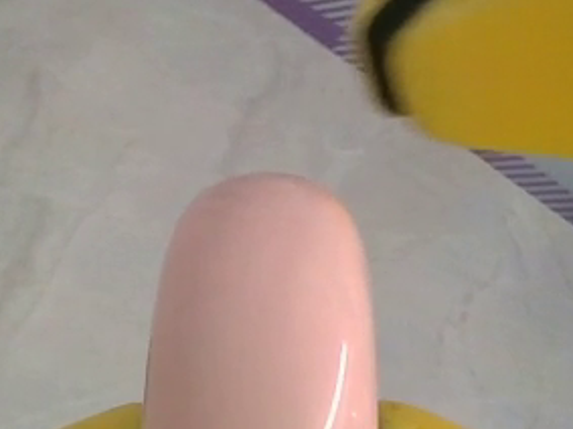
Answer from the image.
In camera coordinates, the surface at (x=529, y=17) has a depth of 4 in.
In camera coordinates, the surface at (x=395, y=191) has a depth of 21 in.
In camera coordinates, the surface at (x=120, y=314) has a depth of 14 in.
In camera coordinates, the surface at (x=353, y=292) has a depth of 3 in.
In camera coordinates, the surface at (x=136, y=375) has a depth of 14 in.
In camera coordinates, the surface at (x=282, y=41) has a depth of 24 in.
